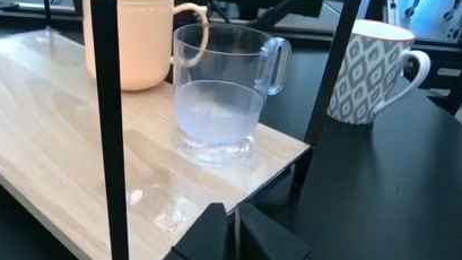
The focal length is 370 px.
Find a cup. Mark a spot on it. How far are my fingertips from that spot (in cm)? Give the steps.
Where the fingertips would meet: at (232, 222), depth ≈ 11.0 cm
Cup: at (229, 71), depth ≈ 23.6 cm
Forward = object depth - fingertip depth = 23.6 - 11.0 = 12.6 cm
Right of the fingertips ≈ 1.0 cm
Down from the fingertips ≈ -7.5 cm
Total distance = √(forward² + right² + down²) = √(12.6² + 1.0² + (-7.5)²) = 14.7 cm
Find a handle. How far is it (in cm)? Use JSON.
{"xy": [410, 53], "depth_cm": 38.2}
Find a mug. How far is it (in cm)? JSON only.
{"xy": [377, 54], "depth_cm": 38.3}
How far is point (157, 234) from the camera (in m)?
0.22
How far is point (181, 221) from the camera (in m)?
0.23
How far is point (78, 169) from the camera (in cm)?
26.5
